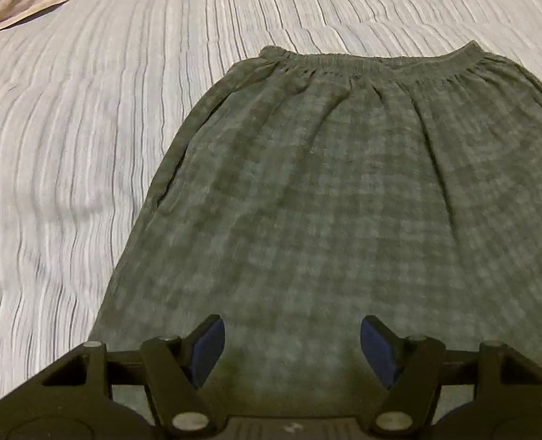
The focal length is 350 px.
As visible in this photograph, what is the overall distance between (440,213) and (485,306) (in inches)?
2.95

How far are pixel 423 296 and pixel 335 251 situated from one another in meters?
0.066

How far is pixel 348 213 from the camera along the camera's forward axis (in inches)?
9.41

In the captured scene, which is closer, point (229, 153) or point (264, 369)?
point (264, 369)

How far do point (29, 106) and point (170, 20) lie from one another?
8.20 inches

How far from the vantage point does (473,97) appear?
0.281 metres

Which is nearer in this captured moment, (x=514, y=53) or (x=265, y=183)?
(x=265, y=183)

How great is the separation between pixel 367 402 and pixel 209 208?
0.171 metres

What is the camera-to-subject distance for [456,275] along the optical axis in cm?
21.0

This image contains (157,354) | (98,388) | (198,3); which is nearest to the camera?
(98,388)

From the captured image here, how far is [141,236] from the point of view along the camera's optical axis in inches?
9.82

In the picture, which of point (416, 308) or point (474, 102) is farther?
point (474, 102)

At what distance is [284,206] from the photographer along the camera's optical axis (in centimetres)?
24.7

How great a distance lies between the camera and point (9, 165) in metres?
0.271

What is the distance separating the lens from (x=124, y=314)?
8.74 inches

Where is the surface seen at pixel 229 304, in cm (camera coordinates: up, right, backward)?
(-5.4, -2.7, -21.9)

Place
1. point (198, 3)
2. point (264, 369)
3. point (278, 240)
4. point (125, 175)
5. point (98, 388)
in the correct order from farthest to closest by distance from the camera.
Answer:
point (198, 3), point (125, 175), point (278, 240), point (264, 369), point (98, 388)

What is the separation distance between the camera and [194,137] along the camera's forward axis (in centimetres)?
27.2

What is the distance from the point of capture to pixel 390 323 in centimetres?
20.0

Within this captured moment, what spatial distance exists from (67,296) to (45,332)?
35mm

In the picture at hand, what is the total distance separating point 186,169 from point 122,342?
137 millimetres

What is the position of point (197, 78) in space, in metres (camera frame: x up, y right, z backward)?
(0.143, -0.075, -0.327)

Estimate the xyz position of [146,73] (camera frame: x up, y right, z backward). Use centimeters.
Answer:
(16.3, -13.8, -34.3)
